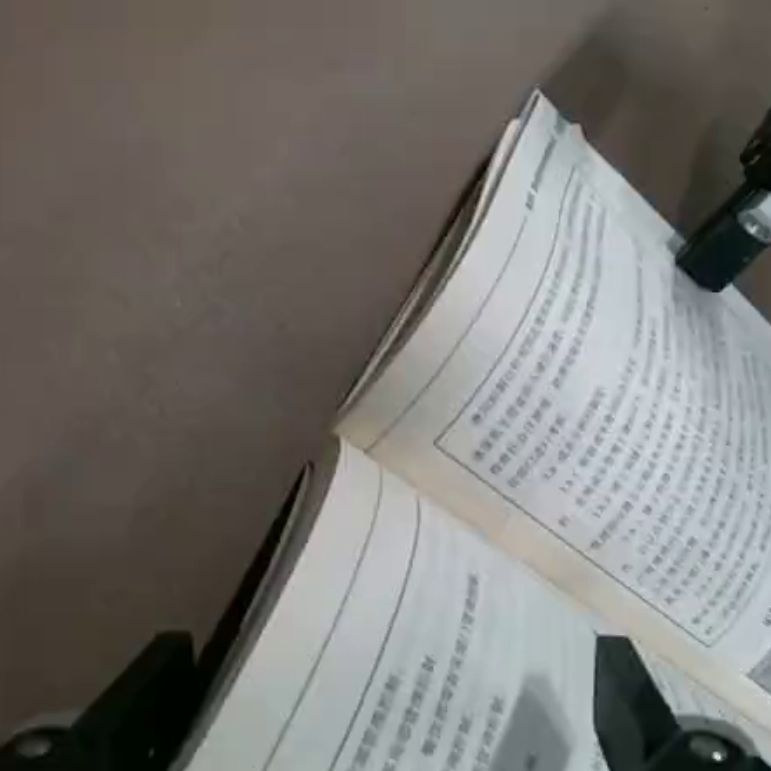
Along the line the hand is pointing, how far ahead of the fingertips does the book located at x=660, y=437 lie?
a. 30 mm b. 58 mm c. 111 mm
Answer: b
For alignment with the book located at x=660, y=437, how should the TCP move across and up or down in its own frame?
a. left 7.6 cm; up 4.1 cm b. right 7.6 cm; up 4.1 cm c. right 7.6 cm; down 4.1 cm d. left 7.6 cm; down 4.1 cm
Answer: b
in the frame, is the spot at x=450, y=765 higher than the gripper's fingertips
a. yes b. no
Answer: b
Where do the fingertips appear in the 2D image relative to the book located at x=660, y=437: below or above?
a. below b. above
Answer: a
